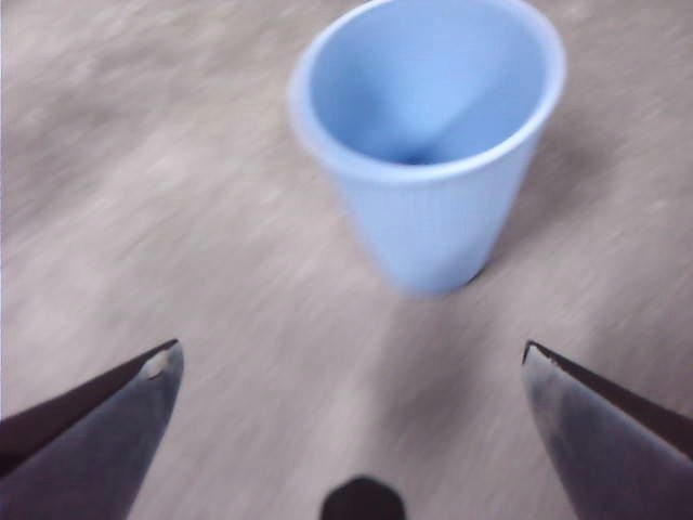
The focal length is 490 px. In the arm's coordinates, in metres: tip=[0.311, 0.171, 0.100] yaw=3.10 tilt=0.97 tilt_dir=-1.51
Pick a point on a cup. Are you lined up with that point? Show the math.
Cup: pixel (429, 130)
Spot straight below the gripper: (381, 435)
Gap right in the image ~ 0.029 m
Gap up in the image ~ 0.118 m
Image right, in the arm's axes = (cos(yaw), sin(yaw)) = (cos(3.10), sin(3.10)) = (-0.999, 0.042)
Image up, in the arm's axes = (-sin(yaw), cos(yaw)) = (-0.042, -0.999)
Move = gap right * image right + gap up * image up = 0.029 * (-0.999, 0.042) + 0.118 * (-0.042, -0.999) = (-0.034, -0.117) m
Goal = tip + move = (0.311, 0.171) + (-0.034, -0.117) = (0.277, 0.054) m
Distance to move = sqrt((-0.034)**2 + (-0.117)**2) = 0.122 m
Lined up (within 0.02 m)? 0.122 >= 0.02, so no
